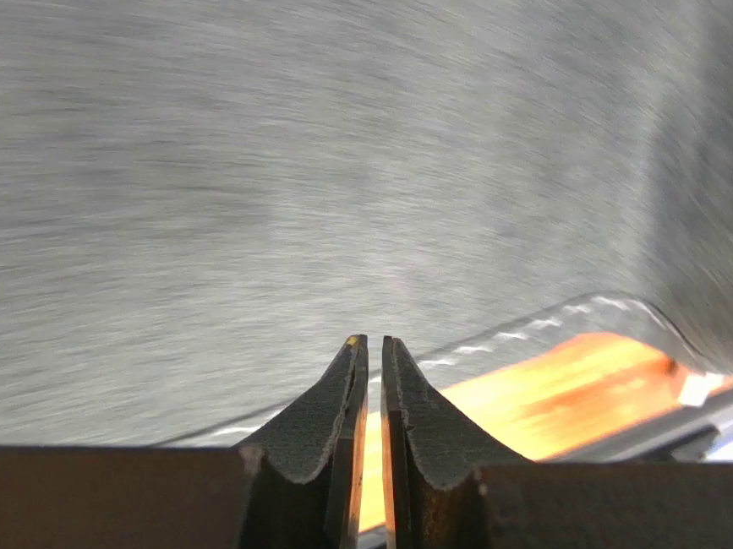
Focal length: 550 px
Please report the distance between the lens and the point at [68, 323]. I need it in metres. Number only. 0.166
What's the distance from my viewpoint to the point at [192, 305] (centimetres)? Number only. 18.3
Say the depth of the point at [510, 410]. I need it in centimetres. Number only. 32.6
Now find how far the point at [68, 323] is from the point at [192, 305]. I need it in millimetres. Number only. 37
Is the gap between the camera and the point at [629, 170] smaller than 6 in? no
